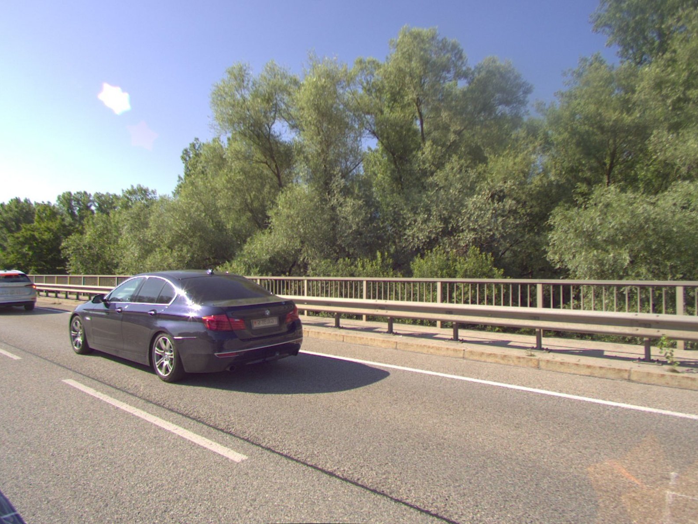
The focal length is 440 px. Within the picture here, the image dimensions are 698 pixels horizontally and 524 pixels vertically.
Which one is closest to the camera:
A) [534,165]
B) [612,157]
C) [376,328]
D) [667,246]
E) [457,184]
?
[376,328]

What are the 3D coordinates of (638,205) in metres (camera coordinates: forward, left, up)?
(13.10, -8.27, 1.59)

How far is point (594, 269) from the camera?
44.7 feet

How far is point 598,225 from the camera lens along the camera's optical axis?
13664 millimetres

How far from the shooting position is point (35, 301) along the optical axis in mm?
14454

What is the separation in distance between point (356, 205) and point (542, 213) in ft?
32.8

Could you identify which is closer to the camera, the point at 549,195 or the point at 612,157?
the point at 549,195

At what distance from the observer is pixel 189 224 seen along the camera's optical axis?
2152cm

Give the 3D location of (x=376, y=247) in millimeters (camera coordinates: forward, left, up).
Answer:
(21566, -1304, 682)

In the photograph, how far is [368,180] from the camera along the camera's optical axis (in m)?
22.1

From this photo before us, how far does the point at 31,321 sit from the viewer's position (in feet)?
42.8

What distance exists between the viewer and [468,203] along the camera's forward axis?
18.4m

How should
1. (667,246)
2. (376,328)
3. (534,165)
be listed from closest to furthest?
(376,328), (667,246), (534,165)

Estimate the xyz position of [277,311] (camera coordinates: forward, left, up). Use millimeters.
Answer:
(5432, 901, -611)

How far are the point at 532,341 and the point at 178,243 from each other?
842 inches

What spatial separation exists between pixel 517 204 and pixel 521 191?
2.84 feet

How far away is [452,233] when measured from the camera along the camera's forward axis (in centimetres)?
1919

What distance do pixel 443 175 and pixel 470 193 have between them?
5250 mm

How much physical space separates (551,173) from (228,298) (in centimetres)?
1890

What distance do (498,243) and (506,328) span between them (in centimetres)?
1326

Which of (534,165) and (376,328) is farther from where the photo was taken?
(534,165)

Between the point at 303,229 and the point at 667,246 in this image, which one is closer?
the point at 667,246

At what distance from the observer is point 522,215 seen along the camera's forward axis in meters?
21.6
